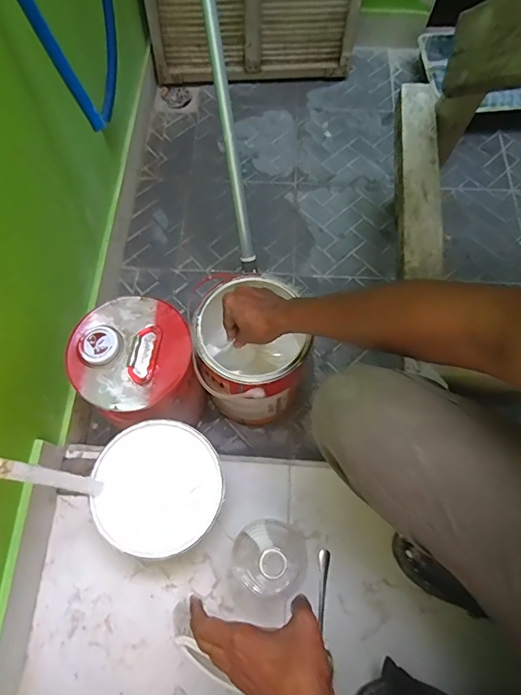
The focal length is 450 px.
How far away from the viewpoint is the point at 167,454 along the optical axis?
58.2 centimetres

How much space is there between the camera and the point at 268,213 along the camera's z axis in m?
1.00

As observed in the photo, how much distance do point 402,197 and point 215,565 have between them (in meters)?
0.62

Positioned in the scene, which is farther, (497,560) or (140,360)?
(140,360)

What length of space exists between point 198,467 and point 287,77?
3.364ft

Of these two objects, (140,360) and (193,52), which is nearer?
(140,360)

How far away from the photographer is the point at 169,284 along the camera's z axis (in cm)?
93.2

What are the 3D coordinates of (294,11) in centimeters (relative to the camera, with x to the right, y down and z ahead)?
(7.8, -78.1, 102.9)

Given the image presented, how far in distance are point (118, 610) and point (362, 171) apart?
0.99 meters

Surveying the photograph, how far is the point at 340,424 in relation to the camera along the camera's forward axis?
38.6 centimetres

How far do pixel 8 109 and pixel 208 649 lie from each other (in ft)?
2.13

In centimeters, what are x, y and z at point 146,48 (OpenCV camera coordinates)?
(-27.6, -72.1, 106.1)

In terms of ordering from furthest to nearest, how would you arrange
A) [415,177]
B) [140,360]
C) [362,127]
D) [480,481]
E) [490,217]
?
[362,127] > [490,217] > [415,177] > [140,360] > [480,481]

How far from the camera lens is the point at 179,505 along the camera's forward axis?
0.56 meters

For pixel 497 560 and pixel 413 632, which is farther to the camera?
pixel 413 632

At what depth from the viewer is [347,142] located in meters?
1.08

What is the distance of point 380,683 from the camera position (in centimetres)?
58.8

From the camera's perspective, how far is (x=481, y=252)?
3.167 ft

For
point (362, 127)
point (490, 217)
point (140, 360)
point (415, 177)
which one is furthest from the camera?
point (362, 127)

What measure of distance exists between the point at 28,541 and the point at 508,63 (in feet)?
2.75

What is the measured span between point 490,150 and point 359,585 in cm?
99.6

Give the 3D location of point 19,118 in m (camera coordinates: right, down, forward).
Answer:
(-0.307, -0.291, 0.555)

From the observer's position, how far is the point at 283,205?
1.02 meters
